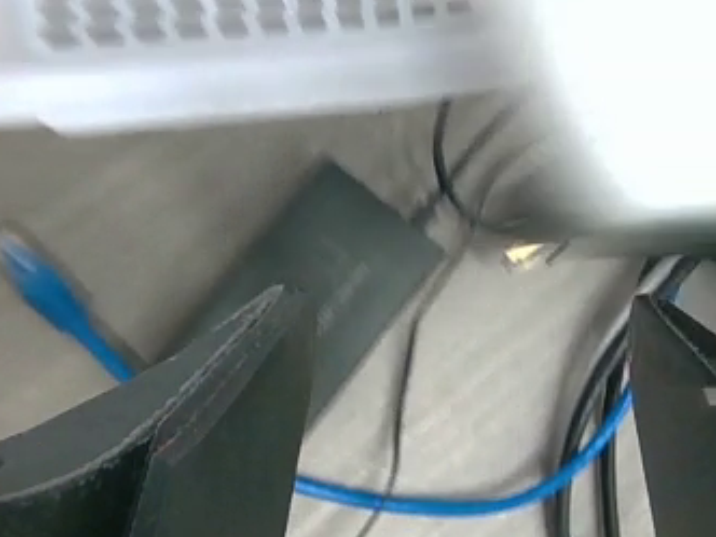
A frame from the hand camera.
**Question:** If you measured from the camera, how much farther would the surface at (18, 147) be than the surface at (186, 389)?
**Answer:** ~23 centimeters

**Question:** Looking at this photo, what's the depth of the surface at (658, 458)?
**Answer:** ~12 centimeters

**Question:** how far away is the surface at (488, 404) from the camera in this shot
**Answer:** ~36 centimeters

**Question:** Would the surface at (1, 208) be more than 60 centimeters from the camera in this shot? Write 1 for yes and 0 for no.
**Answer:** 0

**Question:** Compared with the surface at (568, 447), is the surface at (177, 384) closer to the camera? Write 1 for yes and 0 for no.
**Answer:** 1

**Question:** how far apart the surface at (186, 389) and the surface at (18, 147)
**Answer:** ~26 centimeters

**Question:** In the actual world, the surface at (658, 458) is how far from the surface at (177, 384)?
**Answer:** ~7 centimeters

